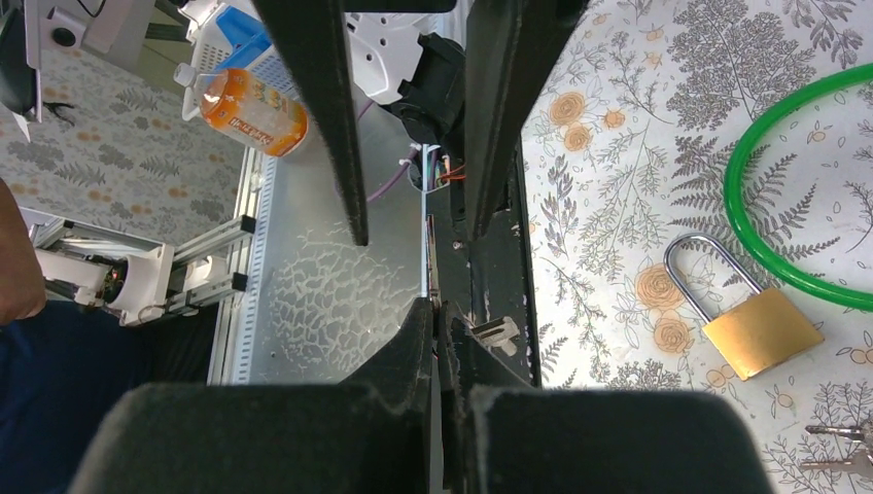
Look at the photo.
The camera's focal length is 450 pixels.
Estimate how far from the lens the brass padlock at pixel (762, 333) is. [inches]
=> 12.1 in.
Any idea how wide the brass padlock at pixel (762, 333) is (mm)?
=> 52 mm.
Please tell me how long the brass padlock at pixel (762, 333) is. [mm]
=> 115 mm.
